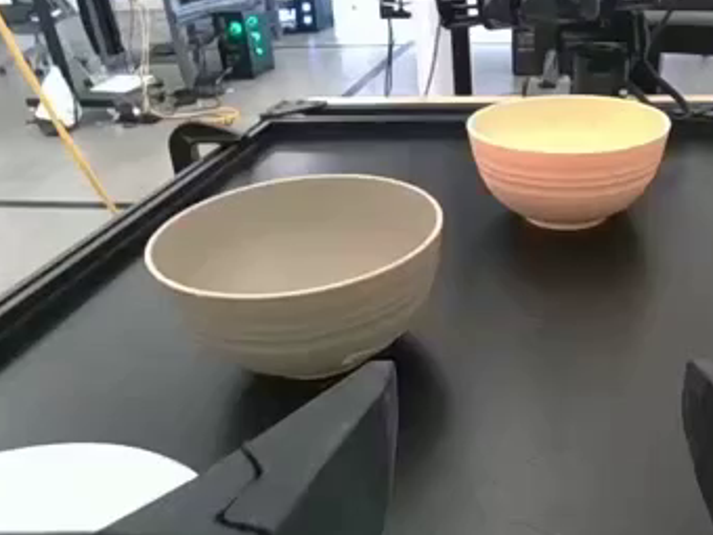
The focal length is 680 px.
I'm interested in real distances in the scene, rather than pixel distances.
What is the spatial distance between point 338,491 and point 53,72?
557.5 centimetres

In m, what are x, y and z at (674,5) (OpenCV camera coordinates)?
(0.450, -0.375, 0.904)

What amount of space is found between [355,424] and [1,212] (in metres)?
3.806

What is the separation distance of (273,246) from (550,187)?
7.31 inches

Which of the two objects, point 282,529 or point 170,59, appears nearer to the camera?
point 282,529

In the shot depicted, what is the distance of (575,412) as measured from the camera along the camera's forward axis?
321 mm

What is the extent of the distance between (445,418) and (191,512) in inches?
11.11

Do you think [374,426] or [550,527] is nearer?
[374,426]

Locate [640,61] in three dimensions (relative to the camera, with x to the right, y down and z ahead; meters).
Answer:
(0.305, -0.222, 0.690)

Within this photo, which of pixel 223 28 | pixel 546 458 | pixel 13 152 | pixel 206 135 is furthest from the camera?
pixel 223 28

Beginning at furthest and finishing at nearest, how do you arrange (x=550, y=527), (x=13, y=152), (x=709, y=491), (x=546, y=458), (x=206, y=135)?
(x=13, y=152) > (x=206, y=135) > (x=546, y=458) > (x=550, y=527) > (x=709, y=491)

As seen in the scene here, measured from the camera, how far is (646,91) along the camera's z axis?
722 millimetres

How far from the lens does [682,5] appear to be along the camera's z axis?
985 millimetres

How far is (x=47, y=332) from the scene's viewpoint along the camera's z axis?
0.473 meters

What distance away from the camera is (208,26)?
5.169 meters

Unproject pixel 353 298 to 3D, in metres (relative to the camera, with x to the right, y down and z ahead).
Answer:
(0.000, 0.015, 0.317)

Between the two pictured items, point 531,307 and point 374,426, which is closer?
point 374,426

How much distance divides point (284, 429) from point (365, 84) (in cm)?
486.3

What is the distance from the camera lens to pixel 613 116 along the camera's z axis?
0.521 m

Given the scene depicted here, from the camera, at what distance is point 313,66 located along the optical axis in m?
5.475

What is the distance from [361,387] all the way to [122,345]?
378 millimetres

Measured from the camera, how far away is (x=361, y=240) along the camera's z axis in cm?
42.6

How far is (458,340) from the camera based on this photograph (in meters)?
0.393
